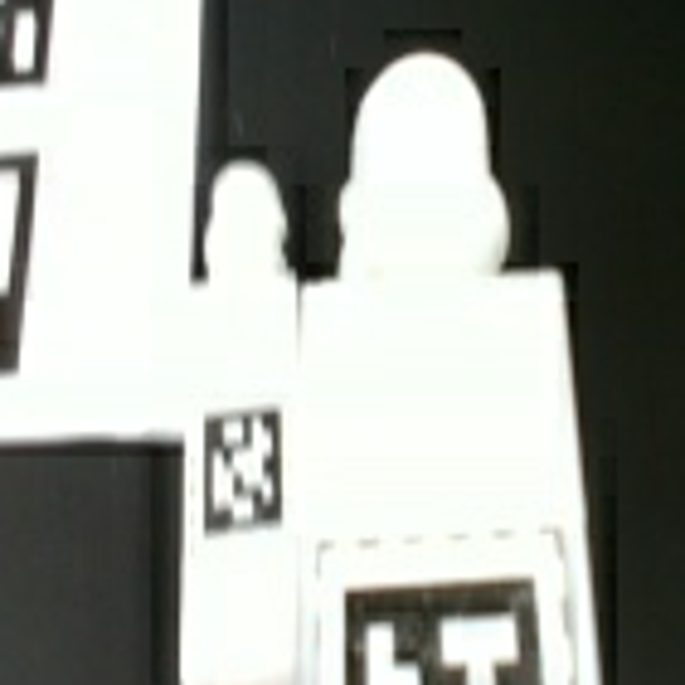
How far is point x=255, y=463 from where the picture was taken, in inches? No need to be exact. It's 8 in away.
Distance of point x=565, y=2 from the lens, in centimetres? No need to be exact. It's roughly 27 cm from the lens.
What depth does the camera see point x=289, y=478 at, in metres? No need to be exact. Point x=289, y=478 sits about 0.19 m away.
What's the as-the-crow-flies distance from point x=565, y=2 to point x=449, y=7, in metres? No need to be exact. I get 0.04 m.
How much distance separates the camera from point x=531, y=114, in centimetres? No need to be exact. 26 cm.
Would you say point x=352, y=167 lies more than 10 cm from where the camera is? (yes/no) Yes
